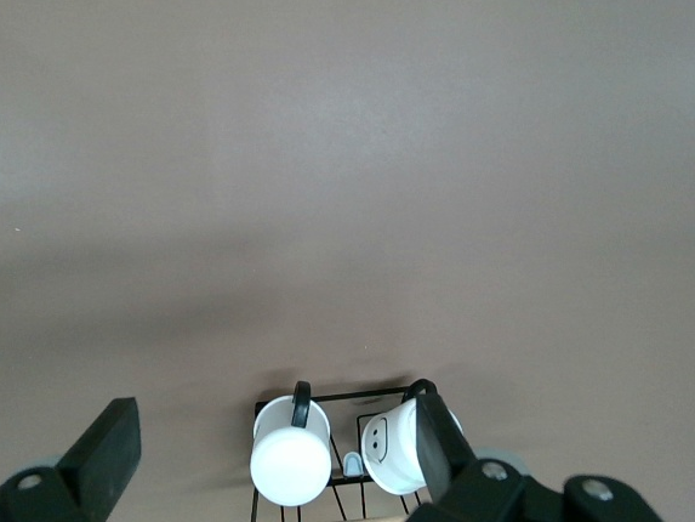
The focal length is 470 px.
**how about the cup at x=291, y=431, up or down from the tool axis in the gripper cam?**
Down

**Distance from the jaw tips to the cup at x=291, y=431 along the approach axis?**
31.7 centimetres

